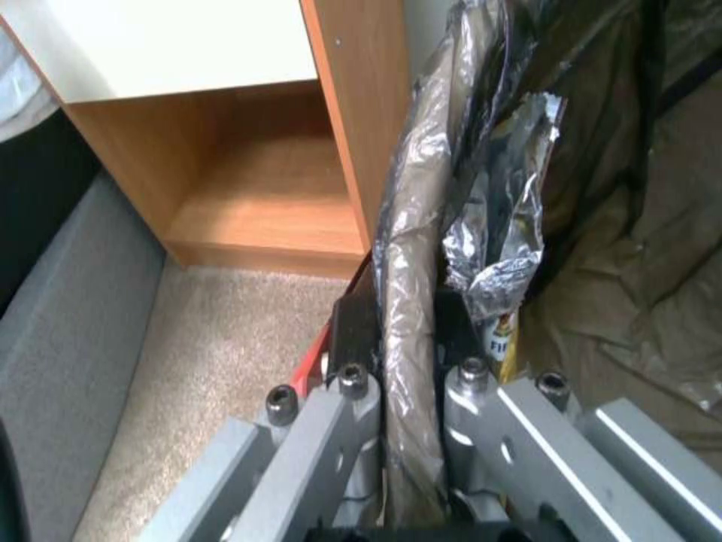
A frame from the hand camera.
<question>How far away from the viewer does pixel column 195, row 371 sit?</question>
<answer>About 54.7 cm from the camera.</answer>
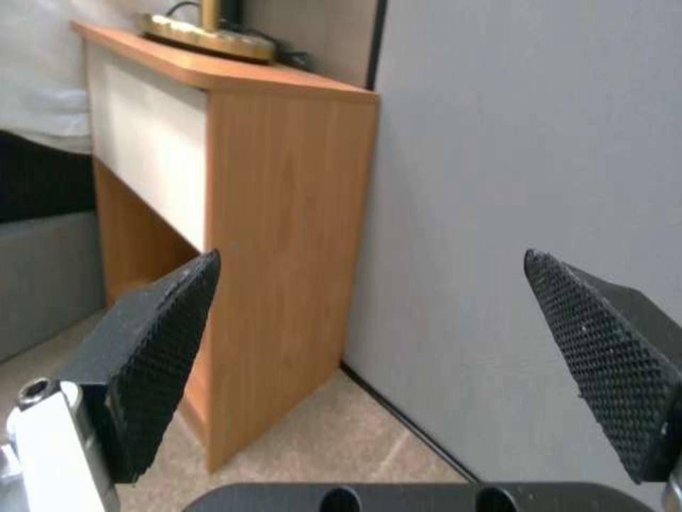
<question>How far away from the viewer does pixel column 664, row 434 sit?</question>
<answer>About 7.1 cm from the camera.</answer>
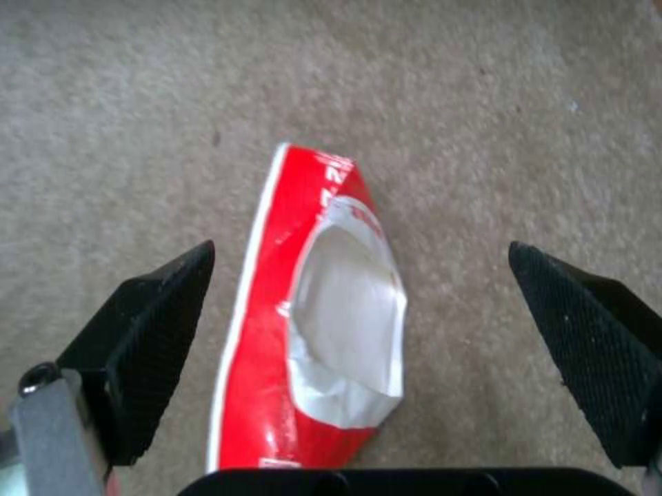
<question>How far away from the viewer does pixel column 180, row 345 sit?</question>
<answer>About 9.4 cm from the camera.</answer>
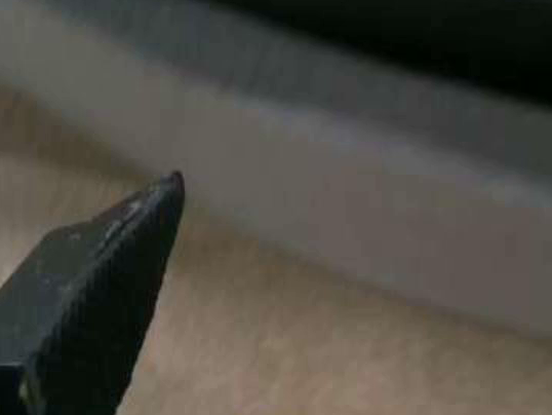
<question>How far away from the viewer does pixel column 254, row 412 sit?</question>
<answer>About 41.0 cm from the camera.</answer>
